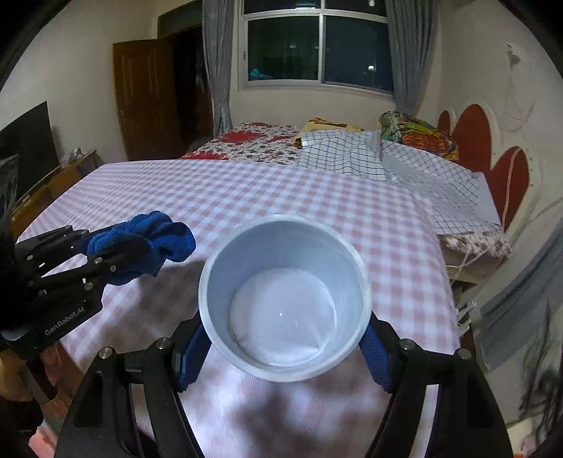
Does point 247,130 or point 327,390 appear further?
point 247,130

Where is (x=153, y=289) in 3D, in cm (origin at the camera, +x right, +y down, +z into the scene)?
(-15.4, 5.6, 21.8)

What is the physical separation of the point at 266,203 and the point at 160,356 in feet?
1.003

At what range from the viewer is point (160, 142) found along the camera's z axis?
2271 mm

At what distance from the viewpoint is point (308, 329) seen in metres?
0.117

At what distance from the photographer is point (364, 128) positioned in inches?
75.14

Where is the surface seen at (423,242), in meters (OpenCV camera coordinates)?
(0.214, 0.002, 0.280)

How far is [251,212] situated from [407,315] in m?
0.261

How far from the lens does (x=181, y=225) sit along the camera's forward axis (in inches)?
6.92

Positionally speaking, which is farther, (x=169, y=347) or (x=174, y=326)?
(x=174, y=326)

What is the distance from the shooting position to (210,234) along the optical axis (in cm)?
29.3

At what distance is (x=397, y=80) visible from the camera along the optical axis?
1403 millimetres

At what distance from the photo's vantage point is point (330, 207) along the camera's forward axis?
0.345 meters

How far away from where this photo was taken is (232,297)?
124 mm

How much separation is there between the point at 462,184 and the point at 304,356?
1418mm

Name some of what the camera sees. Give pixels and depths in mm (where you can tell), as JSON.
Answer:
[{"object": "wooden door", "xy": [144, 99], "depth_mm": 1773}, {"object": "cup", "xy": [285, 307], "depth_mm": 124}, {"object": "dark screen", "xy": [28, 148]}]

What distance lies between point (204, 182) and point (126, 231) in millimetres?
302

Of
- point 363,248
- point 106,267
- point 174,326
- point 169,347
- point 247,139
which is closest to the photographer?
point 169,347
